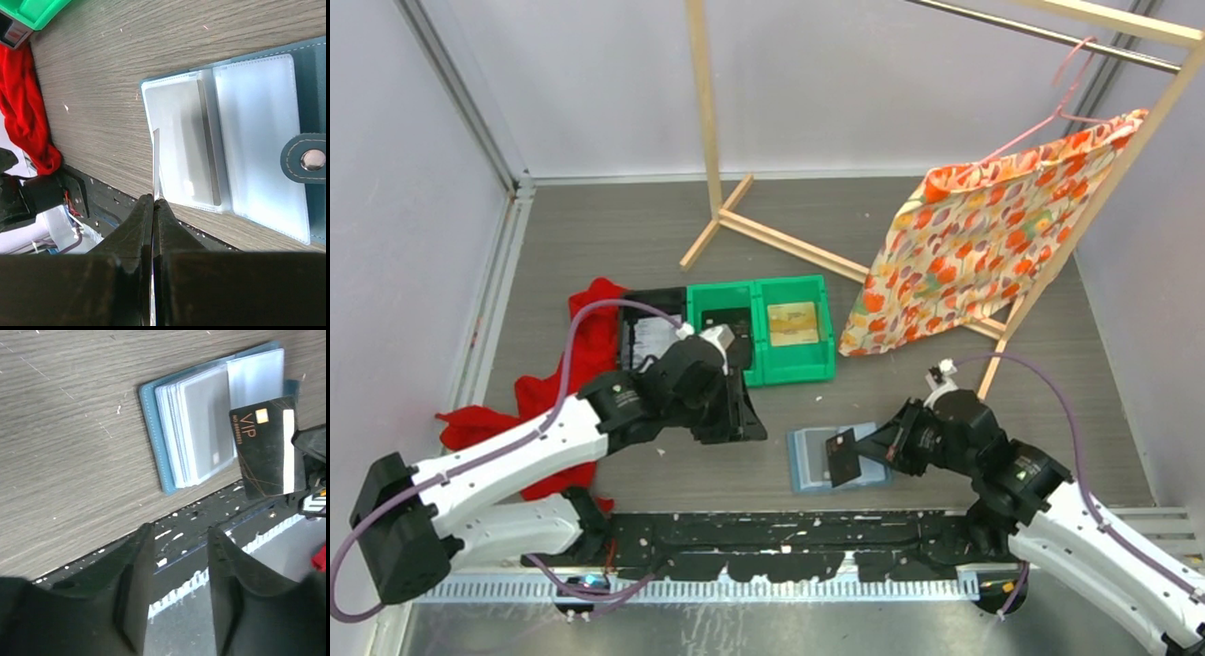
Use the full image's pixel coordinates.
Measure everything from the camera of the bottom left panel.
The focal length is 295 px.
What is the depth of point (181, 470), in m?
0.26
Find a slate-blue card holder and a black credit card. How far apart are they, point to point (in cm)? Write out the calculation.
Slate-blue card holder: pixel (189, 432), depth ≈ 24.7 cm
Black credit card: pixel (267, 445), depth ≈ 24.9 cm
Offset across the image ≈ 6.7 cm
Depth offset = 24.9 − 24.7 = 0.2 cm
Straight-line distance = √(offset across the image² + depth offset²) = √(6.7² + 0.2²) = 6.7 cm
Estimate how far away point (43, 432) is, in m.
0.20
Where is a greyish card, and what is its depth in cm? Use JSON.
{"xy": [206, 418], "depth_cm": 25.3}
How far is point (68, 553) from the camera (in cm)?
24.9
